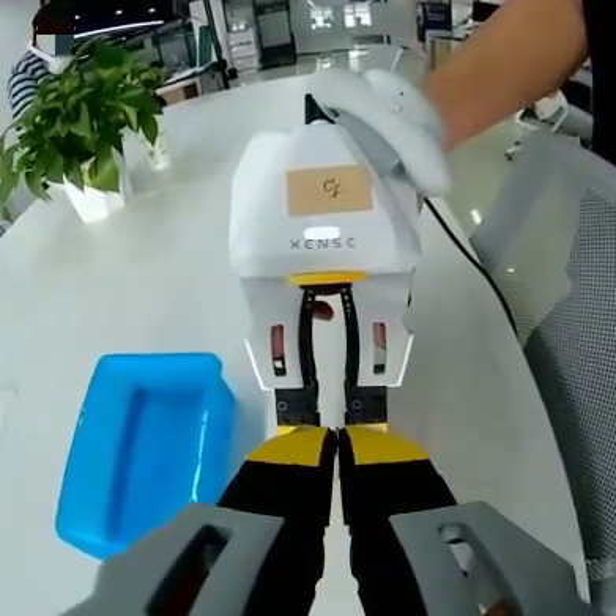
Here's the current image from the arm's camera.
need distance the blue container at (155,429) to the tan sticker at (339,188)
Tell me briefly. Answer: 0.258 meters
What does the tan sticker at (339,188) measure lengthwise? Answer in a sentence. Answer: I make the tan sticker at (339,188) about 0.025 meters.
